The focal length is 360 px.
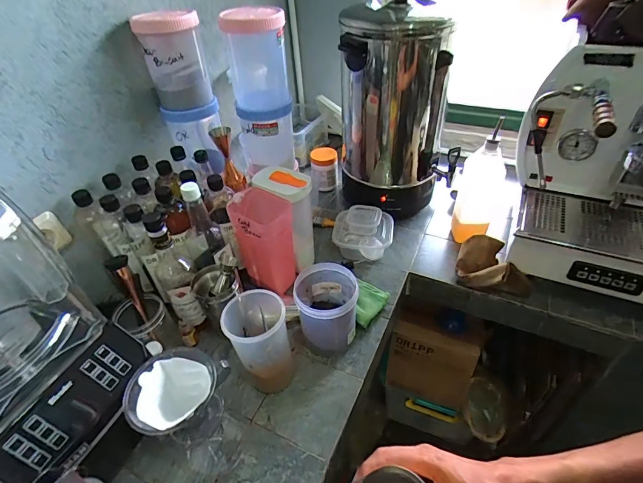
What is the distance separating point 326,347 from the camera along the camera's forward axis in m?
0.691

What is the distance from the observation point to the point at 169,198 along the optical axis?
695 mm

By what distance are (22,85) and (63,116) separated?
7.7cm

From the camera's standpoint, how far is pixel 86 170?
72.1 cm

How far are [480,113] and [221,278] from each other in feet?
3.231

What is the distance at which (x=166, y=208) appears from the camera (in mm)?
694

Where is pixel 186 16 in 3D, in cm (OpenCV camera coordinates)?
(-27.1, -45.2, 72.6)

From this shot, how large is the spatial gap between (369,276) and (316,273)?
199 mm

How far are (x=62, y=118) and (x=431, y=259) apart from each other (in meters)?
0.822

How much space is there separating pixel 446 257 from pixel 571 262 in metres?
0.263

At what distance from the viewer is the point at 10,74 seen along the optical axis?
1.886 ft

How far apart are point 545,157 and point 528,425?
2.323 feet

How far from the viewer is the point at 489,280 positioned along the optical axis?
2.480ft

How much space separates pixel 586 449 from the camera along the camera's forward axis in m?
0.420

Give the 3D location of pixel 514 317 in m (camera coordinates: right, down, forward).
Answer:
(0.427, 0.168, 0.799)

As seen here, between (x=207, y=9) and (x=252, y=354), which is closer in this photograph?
(x=252, y=354)

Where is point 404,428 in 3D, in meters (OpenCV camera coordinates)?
(0.324, 0.728, 1.407)

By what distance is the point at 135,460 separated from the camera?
601mm

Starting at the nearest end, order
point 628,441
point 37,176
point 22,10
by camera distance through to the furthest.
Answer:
point 628,441 < point 22,10 < point 37,176

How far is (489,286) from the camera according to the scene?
78.0cm

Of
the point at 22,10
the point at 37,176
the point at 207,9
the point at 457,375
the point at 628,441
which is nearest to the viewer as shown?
the point at 628,441

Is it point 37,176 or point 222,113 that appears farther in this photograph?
point 222,113

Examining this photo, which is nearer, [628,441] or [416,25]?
[628,441]
